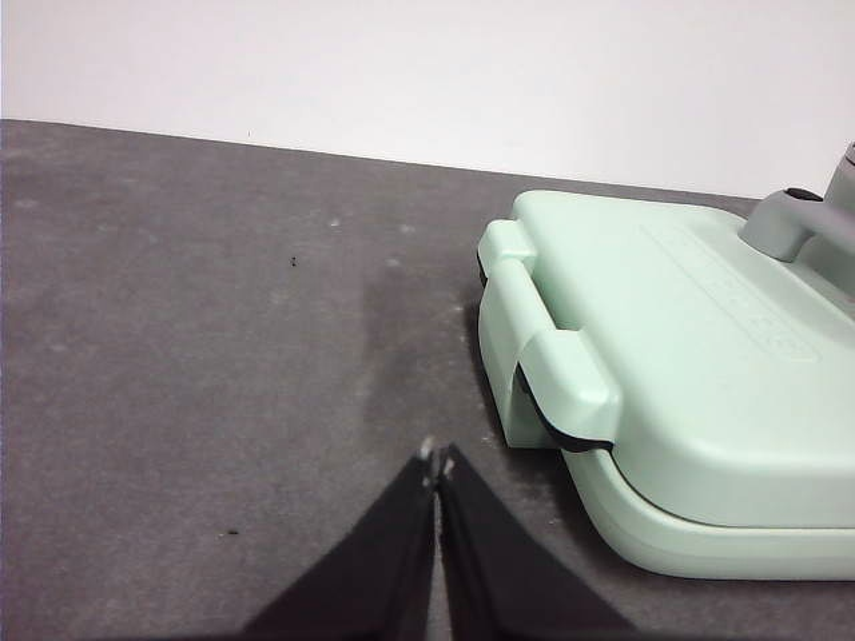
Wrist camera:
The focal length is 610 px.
Q1. lateral offset of the mint-green appliance at 669,343 from the gripper fingers? (in centimeters) Digits only. Positive means right.
A1. 10

Q2. From the fingertips, how far forward (along the gripper axis) is the mint-green appliance at 669,343? (in centimeters) Digits only.
A2. 13

